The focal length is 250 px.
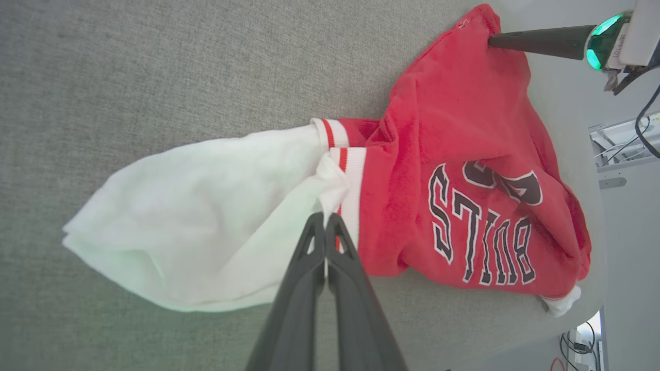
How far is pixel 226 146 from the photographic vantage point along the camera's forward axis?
0.408 ft

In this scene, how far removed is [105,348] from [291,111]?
0.476 ft

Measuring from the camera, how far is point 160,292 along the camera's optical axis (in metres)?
0.114

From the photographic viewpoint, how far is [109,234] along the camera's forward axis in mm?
103

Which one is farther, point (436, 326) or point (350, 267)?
point (436, 326)

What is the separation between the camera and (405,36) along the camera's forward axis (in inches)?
7.79

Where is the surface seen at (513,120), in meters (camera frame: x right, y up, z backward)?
(0.192, 0.081, -0.258)

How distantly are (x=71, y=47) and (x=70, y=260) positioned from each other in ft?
0.297

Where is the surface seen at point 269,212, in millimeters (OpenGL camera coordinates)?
(-32, -8, -133)

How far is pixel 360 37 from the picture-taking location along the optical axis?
0.174 meters

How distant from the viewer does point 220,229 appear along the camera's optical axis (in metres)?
0.123

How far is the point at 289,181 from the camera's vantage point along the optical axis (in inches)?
5.40

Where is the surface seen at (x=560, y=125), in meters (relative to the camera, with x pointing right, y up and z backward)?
(0.346, 0.108, -0.363)

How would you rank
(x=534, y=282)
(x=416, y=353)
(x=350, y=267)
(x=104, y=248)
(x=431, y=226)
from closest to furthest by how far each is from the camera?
(x=350, y=267)
(x=104, y=248)
(x=431, y=226)
(x=416, y=353)
(x=534, y=282)

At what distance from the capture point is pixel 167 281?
0.374 feet

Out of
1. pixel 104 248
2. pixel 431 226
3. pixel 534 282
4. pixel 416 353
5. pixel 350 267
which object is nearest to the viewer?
pixel 350 267

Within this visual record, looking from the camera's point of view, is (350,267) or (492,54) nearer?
(350,267)

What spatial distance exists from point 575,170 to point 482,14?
0.296 meters

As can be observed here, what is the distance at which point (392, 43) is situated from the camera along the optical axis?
189 millimetres

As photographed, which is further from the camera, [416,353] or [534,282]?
[534,282]

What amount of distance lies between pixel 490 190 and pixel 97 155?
0.264 meters

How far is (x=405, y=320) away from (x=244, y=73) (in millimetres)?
198

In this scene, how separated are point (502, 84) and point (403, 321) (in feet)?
0.812
